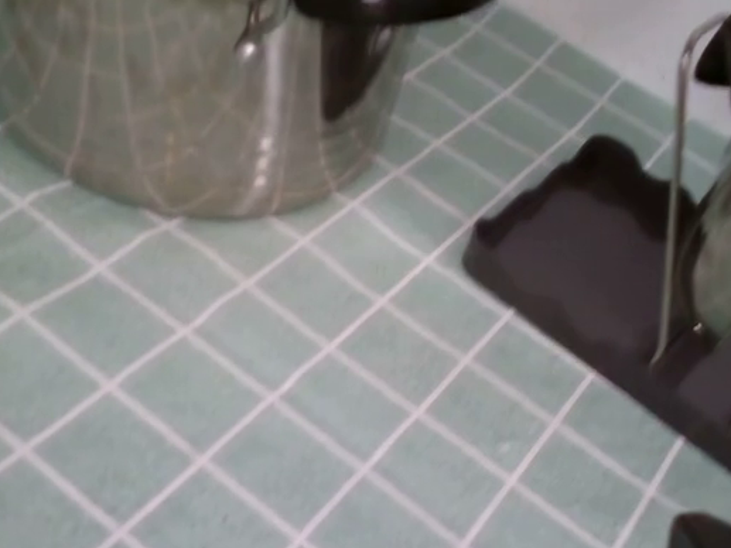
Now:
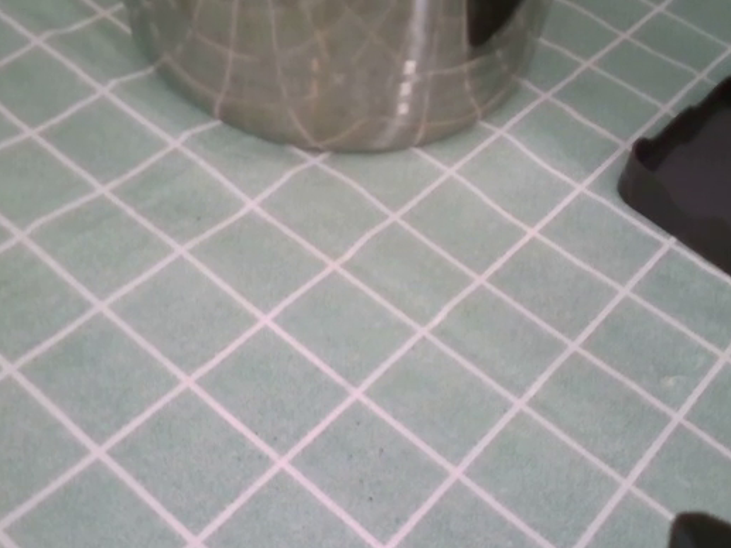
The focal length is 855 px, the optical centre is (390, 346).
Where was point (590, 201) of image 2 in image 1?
[436, 274]
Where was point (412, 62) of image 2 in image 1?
[267, 139]
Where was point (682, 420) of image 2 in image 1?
[515, 483]
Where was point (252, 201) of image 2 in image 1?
[100, 264]
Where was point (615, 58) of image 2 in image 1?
[463, 139]
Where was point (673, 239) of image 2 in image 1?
[512, 311]
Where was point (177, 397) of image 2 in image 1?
[11, 466]
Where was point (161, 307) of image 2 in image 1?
out of view
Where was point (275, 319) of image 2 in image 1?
[120, 385]
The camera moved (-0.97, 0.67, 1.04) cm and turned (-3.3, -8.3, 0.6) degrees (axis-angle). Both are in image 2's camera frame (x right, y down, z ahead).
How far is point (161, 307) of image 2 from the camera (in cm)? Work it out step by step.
Same point in image 1: out of view, so can't triangulate
Depth ≈ 32.1 cm
